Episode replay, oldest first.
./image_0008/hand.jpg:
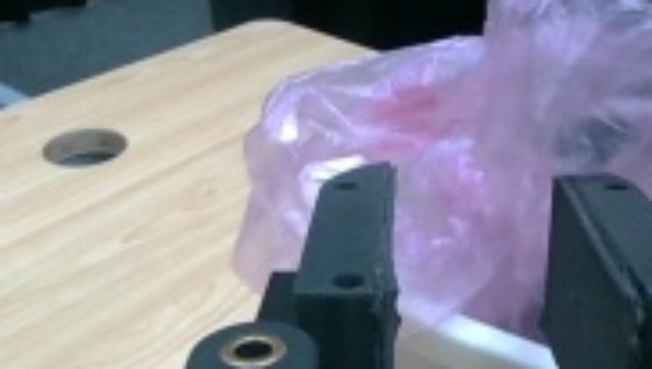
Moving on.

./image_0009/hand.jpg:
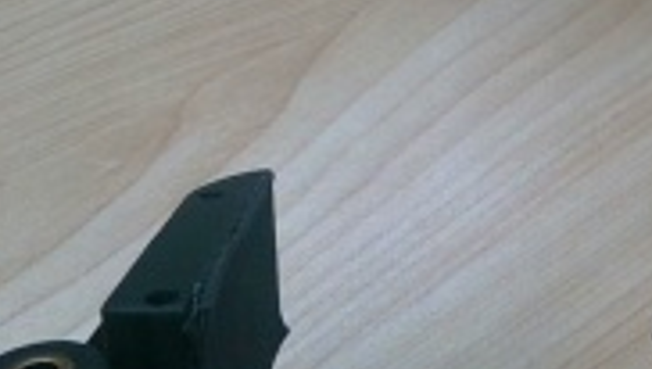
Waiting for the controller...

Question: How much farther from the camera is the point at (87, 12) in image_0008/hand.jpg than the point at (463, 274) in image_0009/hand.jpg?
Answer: 97.1 inches

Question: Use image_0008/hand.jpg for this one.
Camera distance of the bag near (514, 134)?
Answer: 4.7 inches

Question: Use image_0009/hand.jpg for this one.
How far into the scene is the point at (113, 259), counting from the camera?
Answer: 7.1 inches

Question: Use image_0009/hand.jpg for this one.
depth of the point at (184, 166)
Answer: 7.7 inches

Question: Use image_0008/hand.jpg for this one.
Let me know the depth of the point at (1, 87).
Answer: 80.8 inches

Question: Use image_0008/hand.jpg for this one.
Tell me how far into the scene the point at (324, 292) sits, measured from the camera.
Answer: 3.0 inches

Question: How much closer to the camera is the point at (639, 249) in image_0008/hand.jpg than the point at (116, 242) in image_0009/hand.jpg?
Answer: 4.1 inches

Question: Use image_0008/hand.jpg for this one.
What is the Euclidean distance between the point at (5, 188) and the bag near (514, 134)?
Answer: 15.8 inches

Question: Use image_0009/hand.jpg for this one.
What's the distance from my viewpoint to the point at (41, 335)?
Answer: 6.6 inches

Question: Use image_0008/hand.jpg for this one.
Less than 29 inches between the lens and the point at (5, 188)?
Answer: yes

